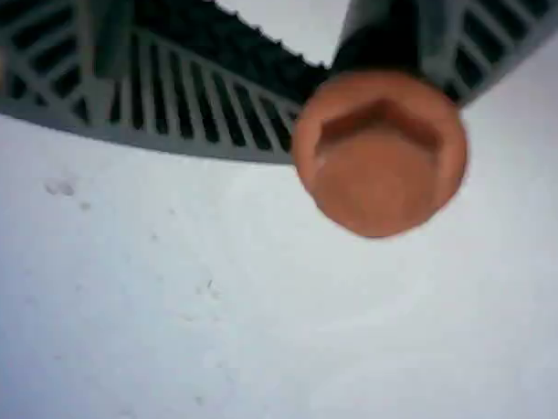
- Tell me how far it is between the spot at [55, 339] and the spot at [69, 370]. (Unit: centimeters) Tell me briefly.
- distance from the spot at [55, 339] to the spot at [69, 370] is roughly 1.6 centimeters
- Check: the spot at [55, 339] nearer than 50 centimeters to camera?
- Yes
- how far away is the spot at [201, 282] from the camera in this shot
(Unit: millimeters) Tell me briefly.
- The spot at [201, 282] sits 225 millimeters from the camera.
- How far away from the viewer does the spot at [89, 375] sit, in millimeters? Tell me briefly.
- The distance between the lens and the spot at [89, 375] is 195 millimeters.
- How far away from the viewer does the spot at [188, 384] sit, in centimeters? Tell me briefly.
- The range from the camera to the spot at [188, 384] is 20.2 centimeters.
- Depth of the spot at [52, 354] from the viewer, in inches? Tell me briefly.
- Seen from the camera, the spot at [52, 354] lies at a depth of 7.7 inches.
